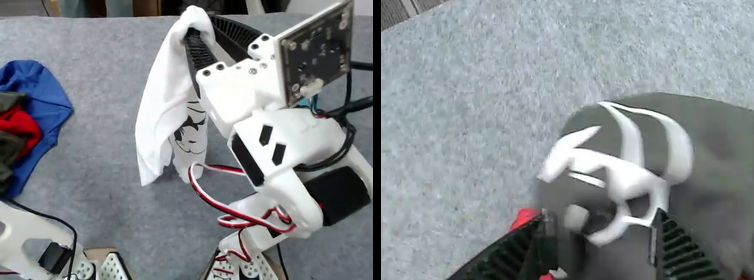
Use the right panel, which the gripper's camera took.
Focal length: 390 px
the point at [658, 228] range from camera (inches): 4.6
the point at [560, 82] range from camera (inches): 12.0
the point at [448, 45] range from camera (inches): 12.4
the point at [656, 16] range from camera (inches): 12.6
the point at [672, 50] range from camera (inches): 12.2
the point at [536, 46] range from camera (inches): 12.3
